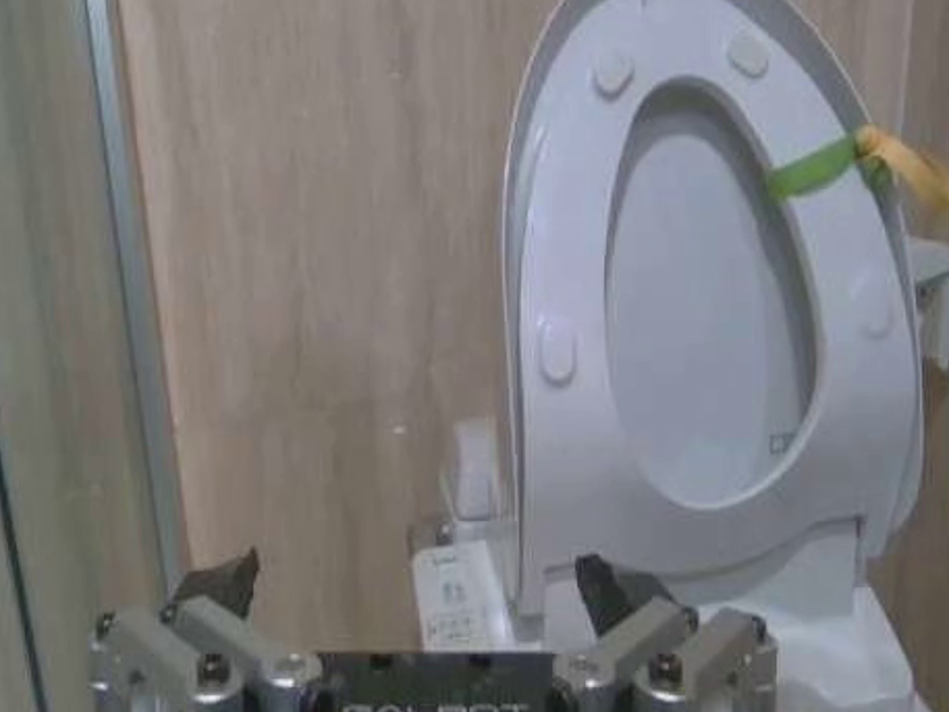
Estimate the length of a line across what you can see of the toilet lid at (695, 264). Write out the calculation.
Real span ≈ 37.1 cm
Endpoints: (506, 278), (904, 250)
Apparent span = √((904 - 506)² + (278 - 250)²) = 399 px
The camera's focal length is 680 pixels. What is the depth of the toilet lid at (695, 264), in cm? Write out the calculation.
Distance from the camera = focal length × real span / apparent span = 680 × 37.1 / 399 = 63.2 cm
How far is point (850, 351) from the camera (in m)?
0.613
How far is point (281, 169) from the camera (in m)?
0.908
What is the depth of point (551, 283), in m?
0.614
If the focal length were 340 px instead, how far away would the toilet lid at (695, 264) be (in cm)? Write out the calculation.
Distance from the camera = focal length × real span / apparent span = 340 × 37.1 / 399 = 31.6 cm
